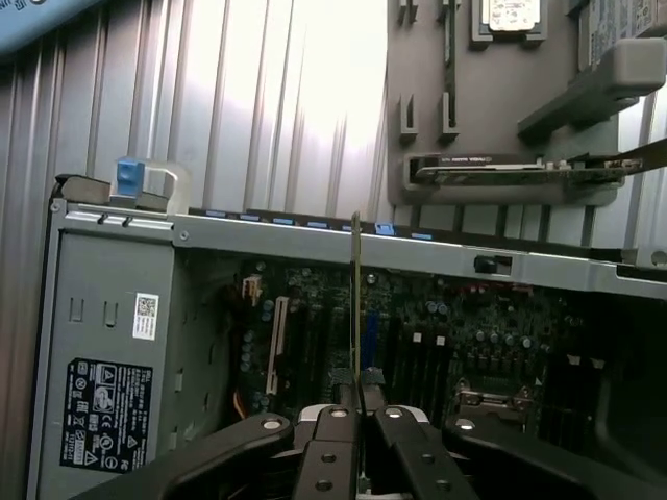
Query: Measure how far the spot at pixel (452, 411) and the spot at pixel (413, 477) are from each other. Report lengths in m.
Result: 0.319 m or so.
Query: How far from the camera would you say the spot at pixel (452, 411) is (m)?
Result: Roughly 0.365 m.
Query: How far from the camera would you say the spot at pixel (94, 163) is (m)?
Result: It's roughly 0.391 m from the lens.
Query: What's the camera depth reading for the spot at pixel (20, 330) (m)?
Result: 0.398 m or so.
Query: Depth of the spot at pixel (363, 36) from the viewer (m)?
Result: It's 0.379 m away.
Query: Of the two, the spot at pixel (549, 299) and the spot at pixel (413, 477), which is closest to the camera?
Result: The spot at pixel (413, 477), it seems.
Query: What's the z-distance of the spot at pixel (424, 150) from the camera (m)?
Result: 0.368 m.
